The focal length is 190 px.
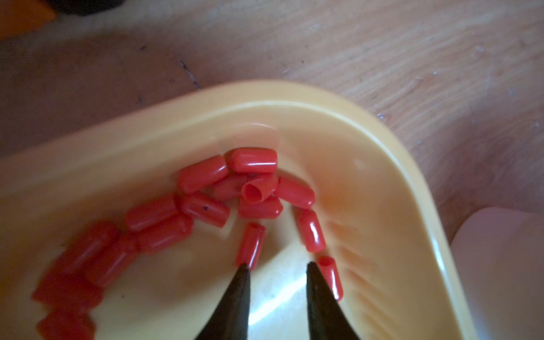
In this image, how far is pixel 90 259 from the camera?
0.08 meters

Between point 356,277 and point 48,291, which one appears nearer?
point 48,291

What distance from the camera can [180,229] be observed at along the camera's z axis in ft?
0.29

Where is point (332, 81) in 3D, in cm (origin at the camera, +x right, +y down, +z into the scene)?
(3.6, -4.8, 11.9)

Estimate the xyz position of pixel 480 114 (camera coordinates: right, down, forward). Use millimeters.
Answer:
(162, -37, 151)

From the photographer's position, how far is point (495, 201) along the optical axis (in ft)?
0.52

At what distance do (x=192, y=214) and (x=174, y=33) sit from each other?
0.09 m

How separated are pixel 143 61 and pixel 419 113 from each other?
0.569ft

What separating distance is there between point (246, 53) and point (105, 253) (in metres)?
0.11

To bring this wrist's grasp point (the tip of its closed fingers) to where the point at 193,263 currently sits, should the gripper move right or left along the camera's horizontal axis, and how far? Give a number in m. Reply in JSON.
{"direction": "left", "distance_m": 0.043}

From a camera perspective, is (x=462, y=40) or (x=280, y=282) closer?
(x=280, y=282)

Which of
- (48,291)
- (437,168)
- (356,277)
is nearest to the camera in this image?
(48,291)

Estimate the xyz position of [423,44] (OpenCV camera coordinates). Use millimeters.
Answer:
(106, -80, 136)

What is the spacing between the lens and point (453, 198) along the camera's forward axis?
0.14 metres

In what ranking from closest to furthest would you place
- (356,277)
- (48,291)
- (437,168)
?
(48,291)
(356,277)
(437,168)

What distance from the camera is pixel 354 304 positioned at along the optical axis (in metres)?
0.12

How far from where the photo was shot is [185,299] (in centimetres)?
9.8

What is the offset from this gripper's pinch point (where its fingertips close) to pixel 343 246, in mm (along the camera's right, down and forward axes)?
(39, -6, 14)

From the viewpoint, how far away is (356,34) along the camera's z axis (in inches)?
4.83

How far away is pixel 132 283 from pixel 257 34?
13.7 cm

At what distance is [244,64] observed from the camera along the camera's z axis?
105 mm

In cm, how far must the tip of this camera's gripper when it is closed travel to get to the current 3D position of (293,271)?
2.2

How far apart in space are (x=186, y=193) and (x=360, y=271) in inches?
3.92

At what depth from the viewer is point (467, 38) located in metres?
0.15

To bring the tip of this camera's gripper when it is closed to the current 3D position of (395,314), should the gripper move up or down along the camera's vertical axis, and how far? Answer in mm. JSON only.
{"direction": "down", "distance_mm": 18}

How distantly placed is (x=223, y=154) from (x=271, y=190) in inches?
1.14

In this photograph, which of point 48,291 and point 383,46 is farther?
point 383,46
